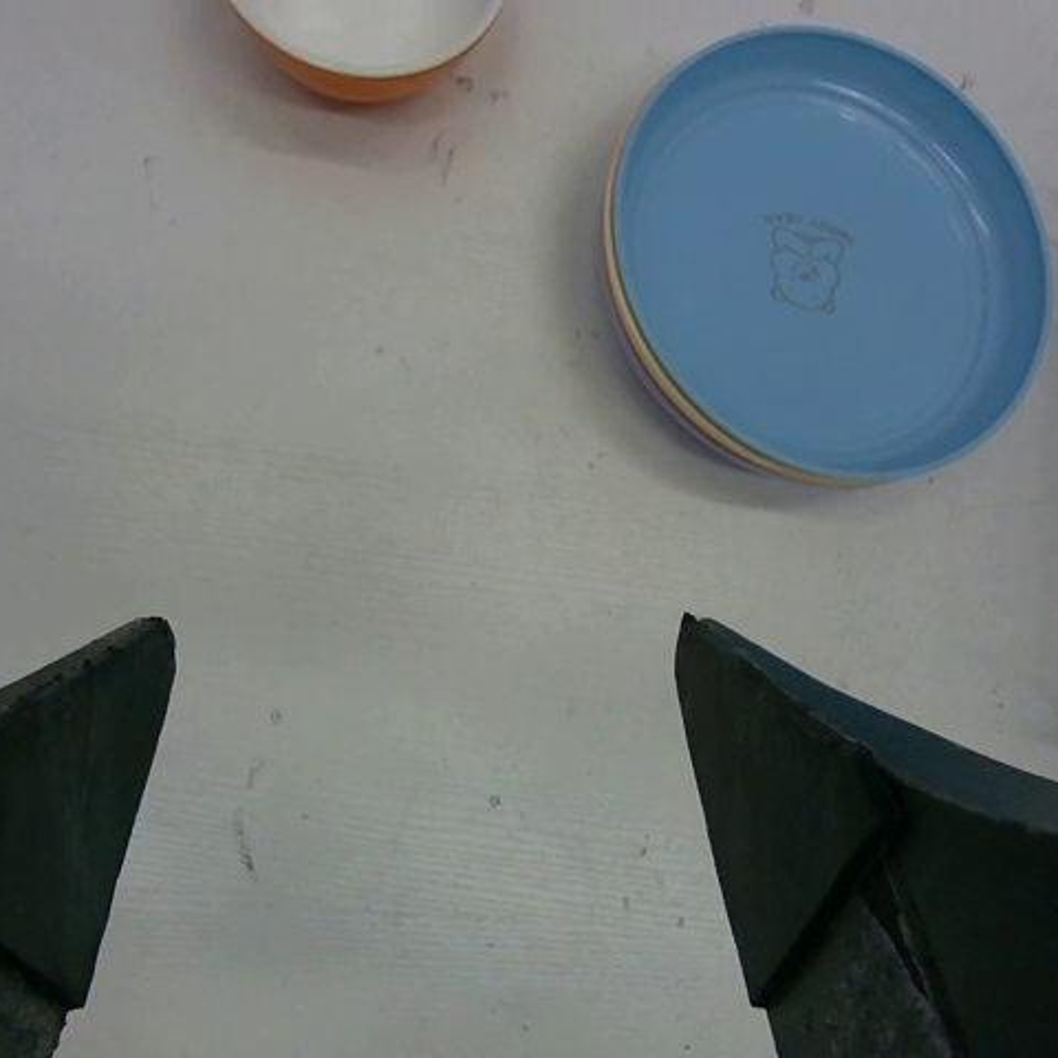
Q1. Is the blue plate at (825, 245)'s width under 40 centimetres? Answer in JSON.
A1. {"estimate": true}

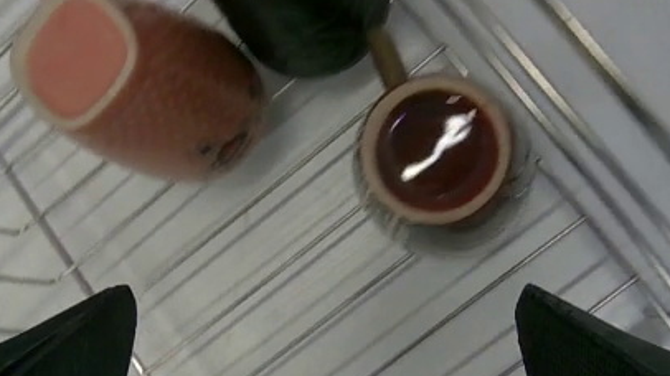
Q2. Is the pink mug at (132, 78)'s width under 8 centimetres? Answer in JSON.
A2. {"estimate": true}

